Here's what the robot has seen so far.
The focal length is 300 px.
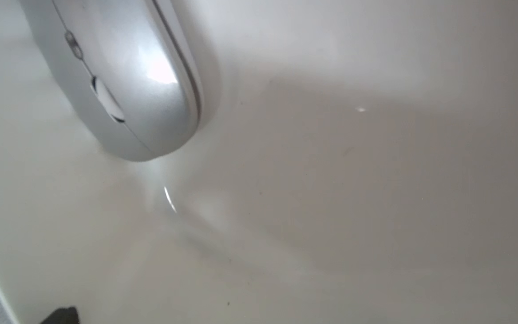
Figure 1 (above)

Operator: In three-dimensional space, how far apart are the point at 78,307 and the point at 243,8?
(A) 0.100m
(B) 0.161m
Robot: A
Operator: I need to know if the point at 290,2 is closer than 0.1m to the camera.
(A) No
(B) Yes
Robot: B
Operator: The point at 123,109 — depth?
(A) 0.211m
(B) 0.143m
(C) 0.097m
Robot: C
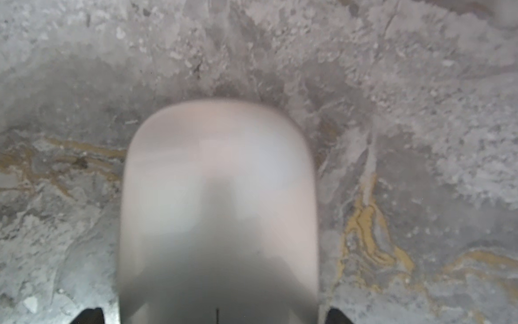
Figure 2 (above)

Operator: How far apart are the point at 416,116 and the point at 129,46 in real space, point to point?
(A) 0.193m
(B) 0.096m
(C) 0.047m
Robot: B
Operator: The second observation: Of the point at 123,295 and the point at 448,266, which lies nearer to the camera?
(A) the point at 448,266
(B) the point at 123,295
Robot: B
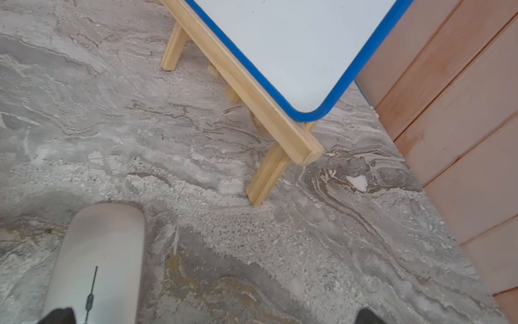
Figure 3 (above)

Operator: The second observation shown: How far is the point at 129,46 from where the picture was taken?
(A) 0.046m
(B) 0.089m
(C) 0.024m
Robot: B
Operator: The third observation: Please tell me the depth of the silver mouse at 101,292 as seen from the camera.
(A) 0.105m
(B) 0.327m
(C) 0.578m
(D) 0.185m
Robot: D
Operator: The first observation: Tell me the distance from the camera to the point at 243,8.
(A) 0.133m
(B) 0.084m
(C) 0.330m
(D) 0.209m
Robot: B
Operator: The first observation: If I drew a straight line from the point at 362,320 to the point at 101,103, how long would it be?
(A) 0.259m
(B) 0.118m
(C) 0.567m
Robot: B
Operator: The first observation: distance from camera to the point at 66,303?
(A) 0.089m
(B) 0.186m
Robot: A
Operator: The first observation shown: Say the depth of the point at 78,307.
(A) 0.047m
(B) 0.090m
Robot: B
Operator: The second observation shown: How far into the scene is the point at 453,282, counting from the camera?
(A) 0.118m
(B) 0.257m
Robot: A
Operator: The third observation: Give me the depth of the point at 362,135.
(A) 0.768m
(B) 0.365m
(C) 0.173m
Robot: B
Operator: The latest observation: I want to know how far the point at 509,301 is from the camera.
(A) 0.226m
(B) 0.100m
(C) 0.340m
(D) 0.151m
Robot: C
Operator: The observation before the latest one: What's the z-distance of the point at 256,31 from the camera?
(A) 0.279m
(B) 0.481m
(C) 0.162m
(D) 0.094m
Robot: D
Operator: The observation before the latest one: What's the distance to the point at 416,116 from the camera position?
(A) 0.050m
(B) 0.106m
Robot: B
